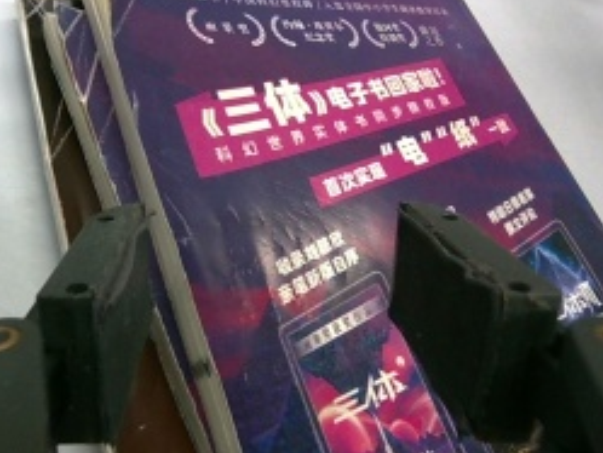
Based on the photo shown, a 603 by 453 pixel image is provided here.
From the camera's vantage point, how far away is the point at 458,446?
150 mm

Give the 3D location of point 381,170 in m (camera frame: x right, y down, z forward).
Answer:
(0.026, -0.019, 0.181)

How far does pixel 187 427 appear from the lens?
0.128 metres

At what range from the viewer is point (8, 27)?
15.3cm

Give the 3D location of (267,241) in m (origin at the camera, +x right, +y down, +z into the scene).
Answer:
(-0.010, 0.004, 0.145)

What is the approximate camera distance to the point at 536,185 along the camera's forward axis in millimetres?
226

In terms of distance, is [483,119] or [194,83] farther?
[483,119]

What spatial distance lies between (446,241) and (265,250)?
0.205 ft

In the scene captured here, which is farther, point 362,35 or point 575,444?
point 362,35

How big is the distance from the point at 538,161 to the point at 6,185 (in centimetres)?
20.6

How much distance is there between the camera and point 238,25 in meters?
0.175

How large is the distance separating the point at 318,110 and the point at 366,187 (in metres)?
0.031

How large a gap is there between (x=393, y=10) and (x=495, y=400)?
19.1 cm

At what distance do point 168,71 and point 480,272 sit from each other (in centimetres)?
10.8

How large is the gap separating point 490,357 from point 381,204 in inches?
3.93

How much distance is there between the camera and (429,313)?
94mm

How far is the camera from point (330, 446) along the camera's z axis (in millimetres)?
130

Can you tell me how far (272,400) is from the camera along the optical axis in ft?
0.415

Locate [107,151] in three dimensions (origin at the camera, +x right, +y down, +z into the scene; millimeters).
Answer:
(-53, -20, 137)

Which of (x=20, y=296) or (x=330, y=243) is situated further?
(x=330, y=243)

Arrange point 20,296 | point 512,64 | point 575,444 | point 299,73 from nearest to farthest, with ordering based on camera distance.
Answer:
1. point 575,444
2. point 20,296
3. point 299,73
4. point 512,64

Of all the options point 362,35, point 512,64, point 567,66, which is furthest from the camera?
point 567,66

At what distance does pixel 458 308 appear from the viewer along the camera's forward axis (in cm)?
8.5
